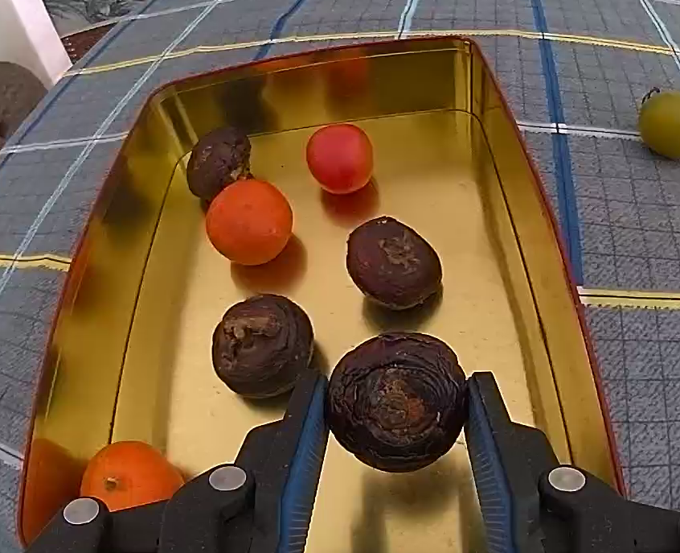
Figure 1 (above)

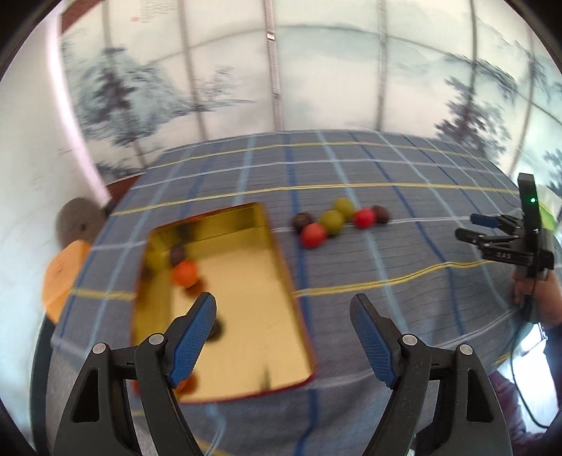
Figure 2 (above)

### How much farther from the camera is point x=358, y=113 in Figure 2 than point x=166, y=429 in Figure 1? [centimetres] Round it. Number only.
68

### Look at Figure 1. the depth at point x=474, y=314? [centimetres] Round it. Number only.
19

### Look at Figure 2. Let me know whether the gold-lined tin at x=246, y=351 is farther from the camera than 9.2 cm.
Yes.

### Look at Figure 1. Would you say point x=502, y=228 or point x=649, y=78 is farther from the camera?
point x=649, y=78

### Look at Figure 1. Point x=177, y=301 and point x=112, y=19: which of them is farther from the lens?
point x=112, y=19

